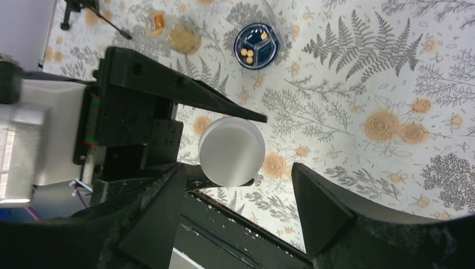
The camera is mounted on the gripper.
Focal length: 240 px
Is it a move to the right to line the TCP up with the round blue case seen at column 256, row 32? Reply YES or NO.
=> YES.
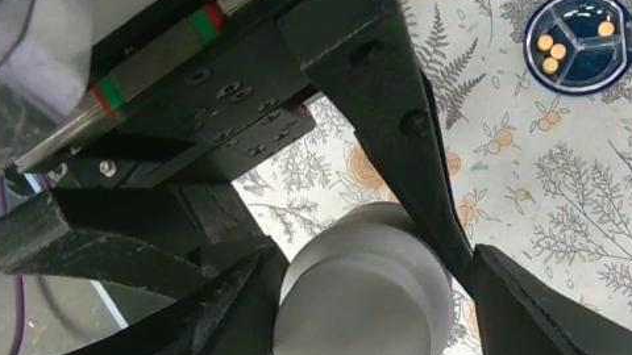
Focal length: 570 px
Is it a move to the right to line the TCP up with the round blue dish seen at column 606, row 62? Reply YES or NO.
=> YES.
